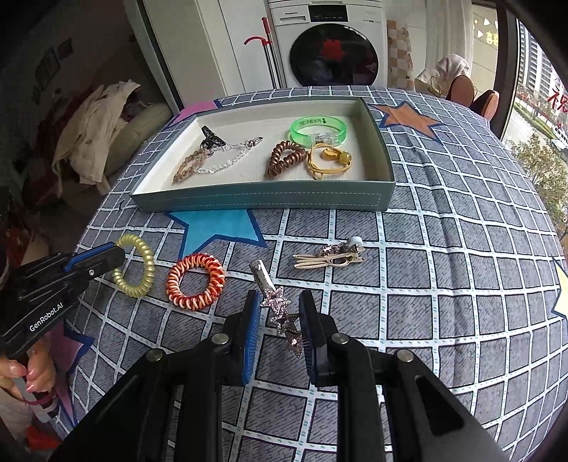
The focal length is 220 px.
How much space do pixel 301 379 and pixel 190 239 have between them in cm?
16.3

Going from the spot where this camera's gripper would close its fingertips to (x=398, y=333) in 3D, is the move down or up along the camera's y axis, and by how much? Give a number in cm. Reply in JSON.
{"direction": "down", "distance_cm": 2.6}

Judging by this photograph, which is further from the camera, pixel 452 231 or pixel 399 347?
pixel 452 231

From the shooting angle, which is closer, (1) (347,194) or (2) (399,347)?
(2) (399,347)

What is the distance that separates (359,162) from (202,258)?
19.4 centimetres

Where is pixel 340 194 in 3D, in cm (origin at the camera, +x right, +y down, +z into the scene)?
(5.2, -4.0, 17.5)

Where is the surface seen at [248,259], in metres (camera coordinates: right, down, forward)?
(-0.024, 0.014, 0.181)

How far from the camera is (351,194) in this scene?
0.563 ft

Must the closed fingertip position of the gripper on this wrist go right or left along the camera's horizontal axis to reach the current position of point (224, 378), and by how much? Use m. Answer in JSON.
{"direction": "left", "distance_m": 0.019}

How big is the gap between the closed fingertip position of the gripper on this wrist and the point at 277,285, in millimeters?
35

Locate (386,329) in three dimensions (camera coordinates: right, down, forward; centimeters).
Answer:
(7.4, 6.0, 12.9)

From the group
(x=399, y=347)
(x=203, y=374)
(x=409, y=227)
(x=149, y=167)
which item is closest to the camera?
(x=203, y=374)

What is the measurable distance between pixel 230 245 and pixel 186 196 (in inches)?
2.84

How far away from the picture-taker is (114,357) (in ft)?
0.477

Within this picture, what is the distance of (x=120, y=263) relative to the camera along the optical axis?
157mm

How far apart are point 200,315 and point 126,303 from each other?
9.4 centimetres

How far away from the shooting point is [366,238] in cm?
17.1

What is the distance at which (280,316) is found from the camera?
124mm

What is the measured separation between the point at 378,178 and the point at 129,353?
0.292m

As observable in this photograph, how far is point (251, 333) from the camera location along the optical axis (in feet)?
0.265

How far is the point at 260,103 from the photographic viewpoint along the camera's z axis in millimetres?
306

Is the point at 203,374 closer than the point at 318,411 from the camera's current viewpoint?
Yes

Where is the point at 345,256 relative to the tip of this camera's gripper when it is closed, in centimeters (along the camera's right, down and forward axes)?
(4.9, -2.7, 2.8)

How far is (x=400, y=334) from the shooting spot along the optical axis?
0.124 meters

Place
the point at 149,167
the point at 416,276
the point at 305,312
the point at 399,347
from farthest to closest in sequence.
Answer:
1. the point at 149,167
2. the point at 416,276
3. the point at 399,347
4. the point at 305,312

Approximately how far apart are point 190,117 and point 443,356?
60.1cm

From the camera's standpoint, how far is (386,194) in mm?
164
